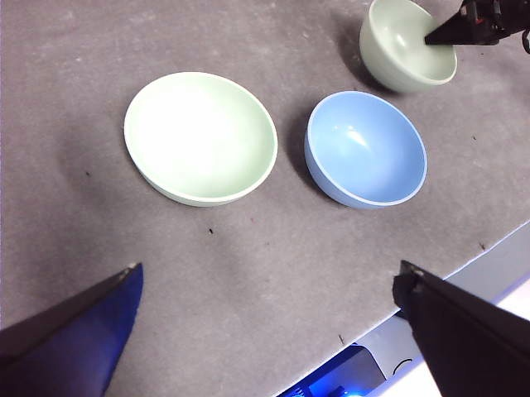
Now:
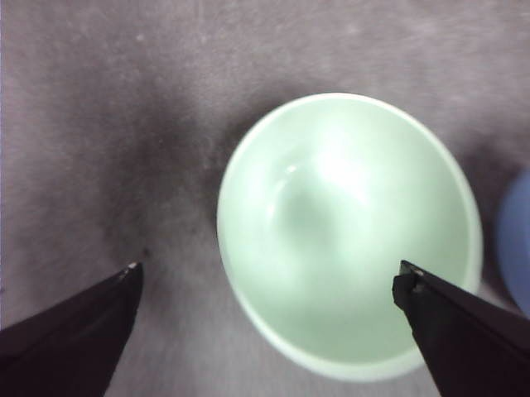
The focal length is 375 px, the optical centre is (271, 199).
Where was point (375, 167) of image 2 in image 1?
[228, 120]
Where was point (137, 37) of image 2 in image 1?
[77, 58]
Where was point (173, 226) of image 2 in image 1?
[103, 159]
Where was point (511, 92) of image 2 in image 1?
[321, 84]
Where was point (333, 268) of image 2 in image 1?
[207, 178]
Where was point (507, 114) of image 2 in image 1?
[319, 96]
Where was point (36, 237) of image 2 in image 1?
[15, 166]
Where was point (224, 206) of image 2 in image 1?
[128, 127]
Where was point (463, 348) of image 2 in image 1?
on the gripper
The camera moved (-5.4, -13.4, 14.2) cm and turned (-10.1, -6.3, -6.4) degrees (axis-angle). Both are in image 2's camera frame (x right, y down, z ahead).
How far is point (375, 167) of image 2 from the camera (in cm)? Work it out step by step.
Same point in image 1: (228, 120)
Lens distortion: small
Without the rotation = (228, 120) rotated by (10.1, 6.3, 6.4) degrees = (282, 46)
Disparity in y = 46 - 167 = -121 px
Pixels from centre = 46 - 199 = -153 px
Depth = (focal length * move down - pixels from centre * move ahead) / disparity = (375 * (-13.4) - (-153) * 14.2) / (-121) = (-5025 - (-2172.6)) / (-121) = -2852.4 / (-121) = 23.6 cm
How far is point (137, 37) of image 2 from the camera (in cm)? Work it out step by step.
Same point in image 1: (77, 58)
Lens distortion: small
Without the rotation = (77, 58) rotated by (10.1, 6.3, 6.4) degrees = (133, -34)
Disparity in y = -34 - 37 = -71 px
Pixels from centre = -34 - 199 = -233 px
Depth = (focal length * move down - pixels from centre * move ahead) / disparity = (375 * (-13.4) - (-233) * 14.2) / (-71) = (-5025 - (-3308.6)) / (-71) = -1716.4 / (-71) = 24.2 cm
